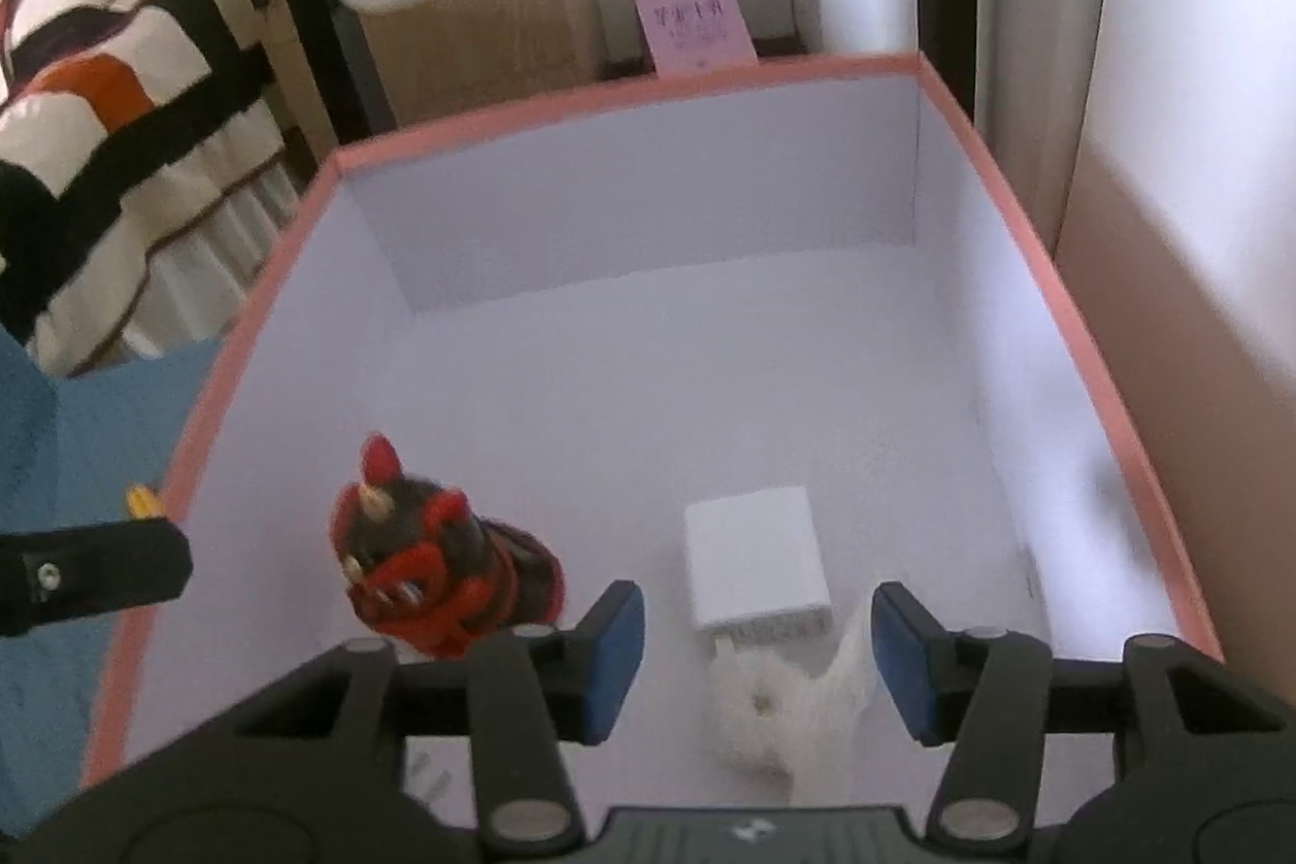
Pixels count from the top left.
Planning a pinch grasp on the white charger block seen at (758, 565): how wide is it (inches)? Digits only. 1.8
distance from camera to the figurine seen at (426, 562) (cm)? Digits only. 22.3
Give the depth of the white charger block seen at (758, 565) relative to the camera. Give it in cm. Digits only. 26.2
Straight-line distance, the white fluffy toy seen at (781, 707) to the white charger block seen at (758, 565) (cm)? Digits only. 5.1
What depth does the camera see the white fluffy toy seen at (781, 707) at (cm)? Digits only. 23.4
